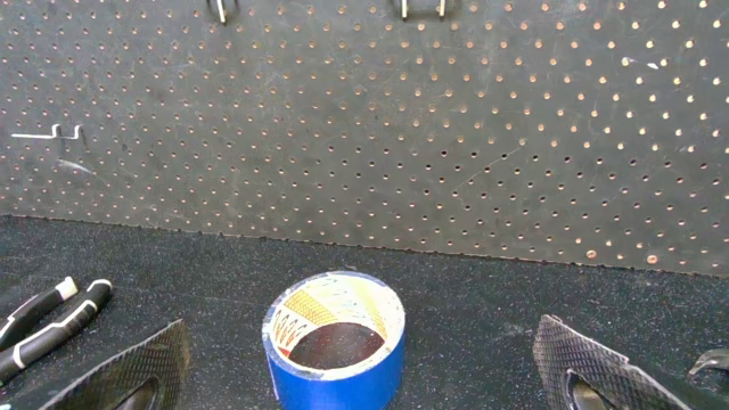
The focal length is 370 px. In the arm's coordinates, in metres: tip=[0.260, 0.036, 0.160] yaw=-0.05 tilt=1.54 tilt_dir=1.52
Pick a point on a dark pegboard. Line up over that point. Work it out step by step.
Dark pegboard: pixel (457, 136)
Going straight down, the gripper lands: below the image
Gap right in the image: about 0.076 m
Gap up in the image: about 0.239 m
Image right, in the arm's axes = (cos(yaw), sin(yaw)) = (cos(-0.05), sin(-0.05)) = (0.999, -0.050)
Image up, in the arm's axes = (-sin(yaw), cos(yaw)) = (0.050, 0.999)
Move = gap right * image right + gap up * image up = 0.076 * (0.999, -0.050) + 0.239 * (0.050, 0.999) = (0.088, 0.235) m
Goal = tip + move = (0.260, 0.036) + (0.088, 0.235) = (0.348, 0.271) m
Length of the move = sqrt(0.088^2 + 0.235^2) = 0.251 m
Lined up before moving (within 0.02 m)? 0.251 >= 0.02, so no
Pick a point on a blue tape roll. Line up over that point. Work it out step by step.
Blue tape roll: pixel (334, 339)
Going straight down, the gripper lands: below the image
Gap right in the image: about -0.026 m
Gap up in the image: about 0.122 m
Image right, in the arm's axes = (cos(yaw), sin(yaw)) = (cos(-0.05), sin(-0.05)) = (0.999, -0.050)
Image up, in the arm's axes = (-sin(yaw), cos(yaw)) = (0.050, 0.999)
Move = gap right * image right + gap up * image up = -0.026 * (0.999, -0.050) + 0.122 * (0.050, 0.999) = (-0.020, 0.123) m
Goal = tip + move = (0.260, 0.036) + (-0.020, 0.123) = (0.240, 0.159) m
Length of the move = sqrt((-0.020)^2 + 0.123^2) = 0.125 m
Lined up before moving (within 0.02 m)? 0.125 >= 0.02, so no
